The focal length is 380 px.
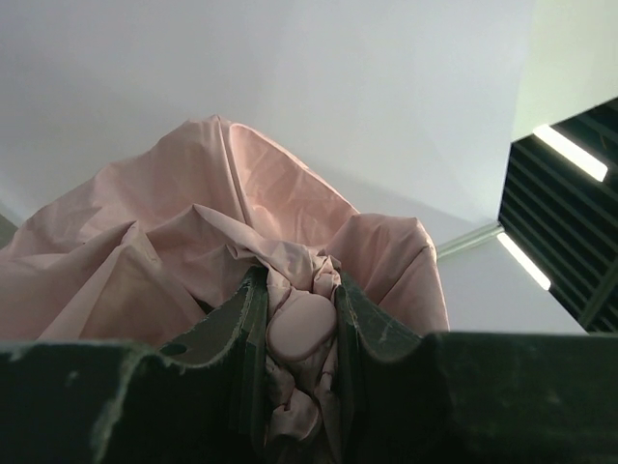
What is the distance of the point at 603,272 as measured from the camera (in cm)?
248.3

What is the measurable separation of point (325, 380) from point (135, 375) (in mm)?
82

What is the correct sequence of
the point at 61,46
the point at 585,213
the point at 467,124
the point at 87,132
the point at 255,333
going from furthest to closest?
the point at 585,213
the point at 467,124
the point at 87,132
the point at 61,46
the point at 255,333

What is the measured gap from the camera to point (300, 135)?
68.2cm

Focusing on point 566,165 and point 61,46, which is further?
point 566,165

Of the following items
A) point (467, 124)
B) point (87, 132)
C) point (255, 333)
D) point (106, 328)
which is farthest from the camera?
point (467, 124)

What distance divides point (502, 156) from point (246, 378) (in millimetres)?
979

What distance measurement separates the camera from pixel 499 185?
0.980 m

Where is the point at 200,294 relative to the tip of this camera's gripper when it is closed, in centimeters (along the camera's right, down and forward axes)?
(-4.1, 0.6, 0.5)

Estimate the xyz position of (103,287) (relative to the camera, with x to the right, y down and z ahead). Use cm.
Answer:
(-8.2, 2.1, 15.0)

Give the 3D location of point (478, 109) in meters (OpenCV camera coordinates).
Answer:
(0.349, -0.258, 0.780)

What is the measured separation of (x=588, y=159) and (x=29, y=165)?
2.684m

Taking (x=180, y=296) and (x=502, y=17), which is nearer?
(x=180, y=296)

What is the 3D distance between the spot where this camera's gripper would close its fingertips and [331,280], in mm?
22

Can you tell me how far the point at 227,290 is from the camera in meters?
0.149

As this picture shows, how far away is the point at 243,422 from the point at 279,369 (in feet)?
0.123

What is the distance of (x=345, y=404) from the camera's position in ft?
0.300

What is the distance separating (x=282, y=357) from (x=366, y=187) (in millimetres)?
739

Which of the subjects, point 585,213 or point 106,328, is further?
point 585,213

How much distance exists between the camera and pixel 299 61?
1.938ft

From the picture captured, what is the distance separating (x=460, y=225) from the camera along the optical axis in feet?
3.433

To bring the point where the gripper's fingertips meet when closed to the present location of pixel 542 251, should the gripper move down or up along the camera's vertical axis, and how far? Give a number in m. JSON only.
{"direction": "down", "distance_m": 0.116}

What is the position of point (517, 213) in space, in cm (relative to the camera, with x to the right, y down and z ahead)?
(162.6, -16.5, 295.5)

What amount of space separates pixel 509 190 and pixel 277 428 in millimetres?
3230

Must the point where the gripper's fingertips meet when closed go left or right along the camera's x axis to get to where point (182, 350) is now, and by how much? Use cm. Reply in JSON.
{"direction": "left", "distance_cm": 2.2}

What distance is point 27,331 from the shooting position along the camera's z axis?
6.38 inches

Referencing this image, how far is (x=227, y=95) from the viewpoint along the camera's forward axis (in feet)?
1.939
